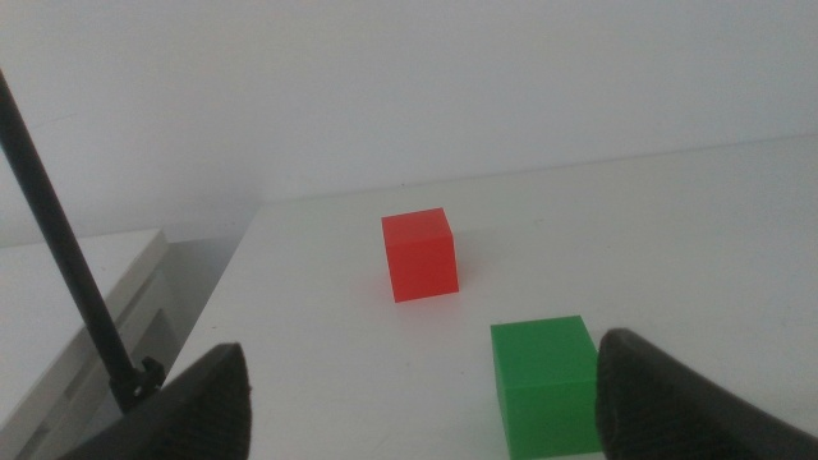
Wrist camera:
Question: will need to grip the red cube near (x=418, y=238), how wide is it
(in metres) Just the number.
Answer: 0.051

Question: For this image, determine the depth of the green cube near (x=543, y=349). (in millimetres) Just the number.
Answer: 309

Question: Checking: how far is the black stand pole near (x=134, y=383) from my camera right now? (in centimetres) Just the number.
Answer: 48.5

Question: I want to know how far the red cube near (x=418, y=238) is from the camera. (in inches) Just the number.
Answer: 17.2

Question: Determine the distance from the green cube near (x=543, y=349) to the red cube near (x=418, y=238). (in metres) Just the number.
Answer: 0.154

